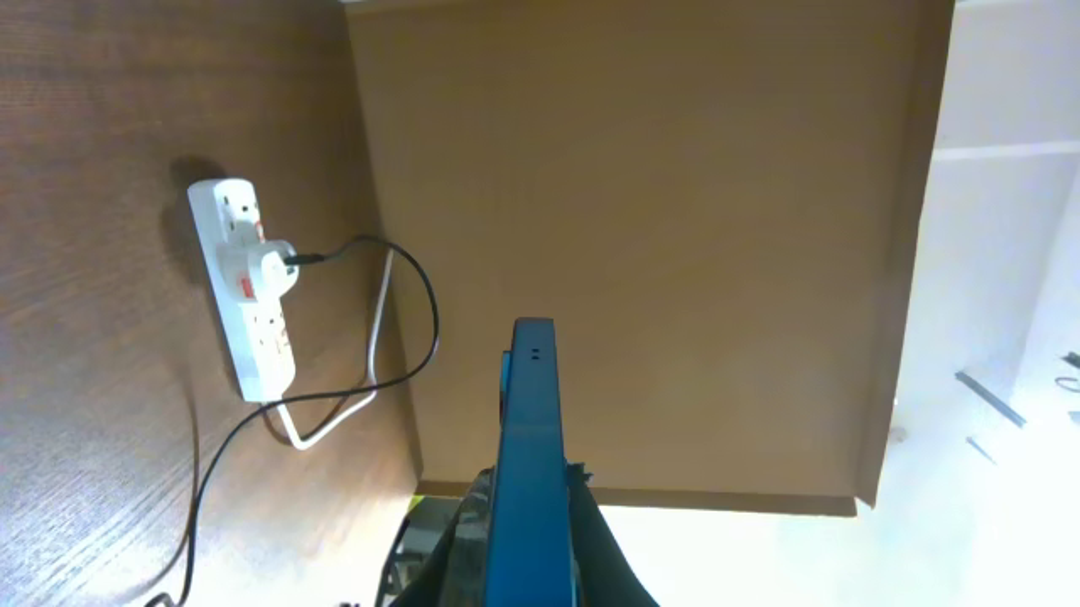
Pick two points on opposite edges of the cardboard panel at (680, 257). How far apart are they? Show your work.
Real span ≈ 73.7 cm
Edges: (415, 257), (913, 257)
Span in pixels = 913 − 415 = 498 px
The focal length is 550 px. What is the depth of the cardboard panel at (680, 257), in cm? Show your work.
Distance = focal length × real span / span in pixels = 550 × 73.7 / 498 = 81.4 cm
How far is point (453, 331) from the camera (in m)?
0.923
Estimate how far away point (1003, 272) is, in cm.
216.2
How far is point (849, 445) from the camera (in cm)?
88.4
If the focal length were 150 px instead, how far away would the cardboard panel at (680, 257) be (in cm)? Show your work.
Distance = focal length × real span / span in pixels = 150 × 73.7 / 498 = 22.2 cm
